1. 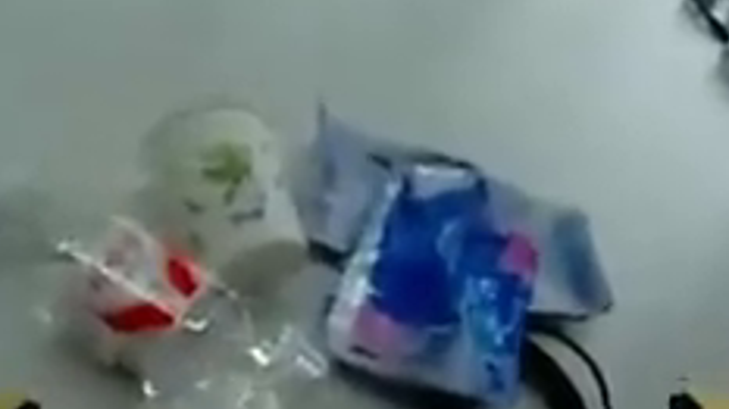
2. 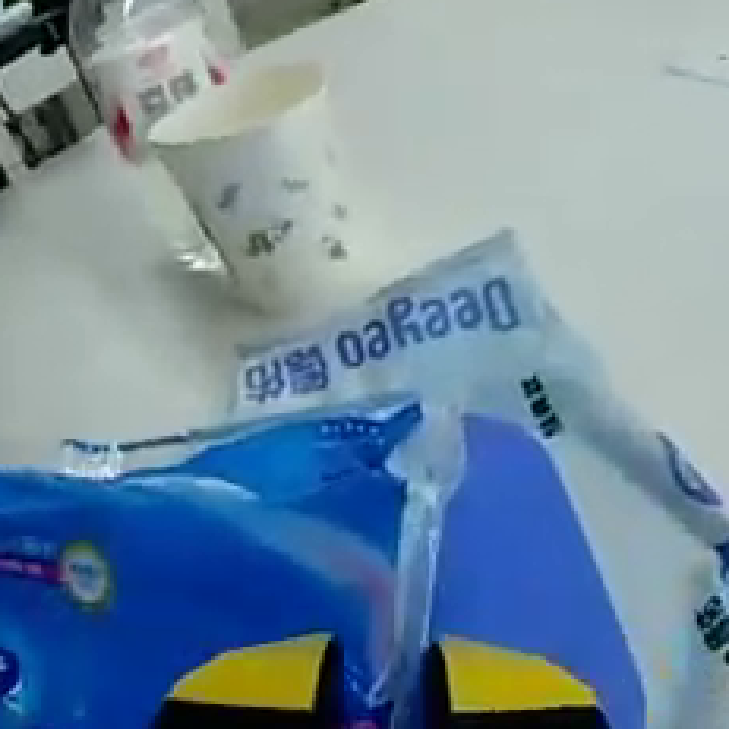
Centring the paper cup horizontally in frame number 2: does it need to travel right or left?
Right
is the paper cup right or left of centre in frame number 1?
Left
